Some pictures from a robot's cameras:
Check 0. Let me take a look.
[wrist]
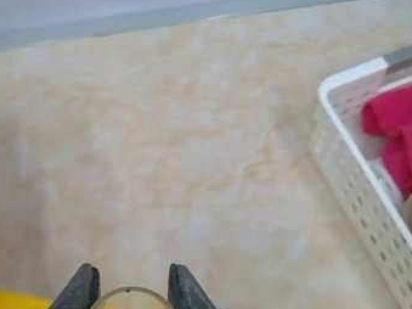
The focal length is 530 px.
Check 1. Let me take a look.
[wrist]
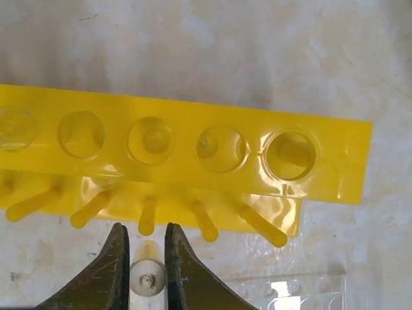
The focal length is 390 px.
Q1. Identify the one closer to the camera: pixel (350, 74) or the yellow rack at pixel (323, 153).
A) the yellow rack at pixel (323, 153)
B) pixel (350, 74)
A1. A

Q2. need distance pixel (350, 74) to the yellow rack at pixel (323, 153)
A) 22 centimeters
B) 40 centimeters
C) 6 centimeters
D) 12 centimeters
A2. D

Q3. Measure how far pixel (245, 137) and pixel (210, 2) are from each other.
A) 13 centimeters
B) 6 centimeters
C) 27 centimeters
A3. A

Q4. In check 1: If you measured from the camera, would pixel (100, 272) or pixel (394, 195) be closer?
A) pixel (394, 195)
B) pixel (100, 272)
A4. B

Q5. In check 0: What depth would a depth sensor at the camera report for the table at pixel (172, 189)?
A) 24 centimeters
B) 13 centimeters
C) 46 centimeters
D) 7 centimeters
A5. C

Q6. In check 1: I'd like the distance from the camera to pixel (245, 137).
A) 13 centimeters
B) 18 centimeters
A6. B

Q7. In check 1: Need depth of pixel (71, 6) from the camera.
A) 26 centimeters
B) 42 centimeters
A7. A

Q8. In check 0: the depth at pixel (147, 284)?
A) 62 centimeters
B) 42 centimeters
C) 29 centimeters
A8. B

